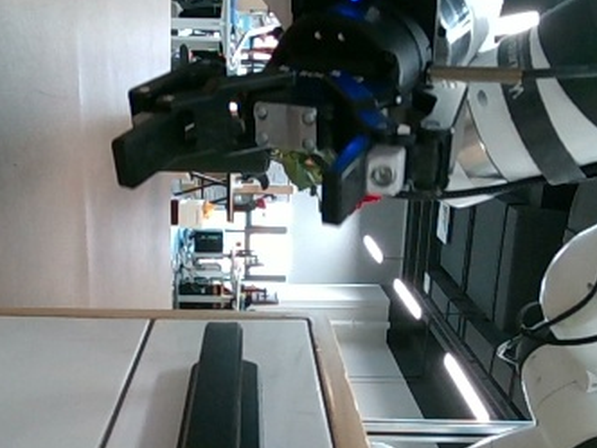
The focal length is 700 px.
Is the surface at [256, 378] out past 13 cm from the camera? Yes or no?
yes

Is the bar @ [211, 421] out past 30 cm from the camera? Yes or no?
no

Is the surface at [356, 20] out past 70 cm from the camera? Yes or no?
no

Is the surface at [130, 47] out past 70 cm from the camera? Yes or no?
yes

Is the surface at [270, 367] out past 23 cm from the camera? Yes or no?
yes

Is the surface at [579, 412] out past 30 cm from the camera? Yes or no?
yes

